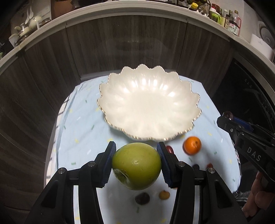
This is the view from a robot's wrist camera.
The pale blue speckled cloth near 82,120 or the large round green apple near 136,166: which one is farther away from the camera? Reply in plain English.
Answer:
The pale blue speckled cloth is farther.
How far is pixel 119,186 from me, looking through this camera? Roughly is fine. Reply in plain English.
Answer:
About 19 centimetres.
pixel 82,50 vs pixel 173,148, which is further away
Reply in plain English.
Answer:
Pixel 82,50 is the farther one.
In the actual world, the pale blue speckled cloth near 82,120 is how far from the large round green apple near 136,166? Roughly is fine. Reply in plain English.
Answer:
Roughly 26 centimetres in a straight line.
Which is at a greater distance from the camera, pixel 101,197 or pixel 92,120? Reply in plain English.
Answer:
Pixel 92,120.
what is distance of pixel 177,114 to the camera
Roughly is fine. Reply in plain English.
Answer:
About 30 centimetres.
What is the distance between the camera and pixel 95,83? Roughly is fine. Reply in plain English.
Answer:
Estimated at 39 centimetres.
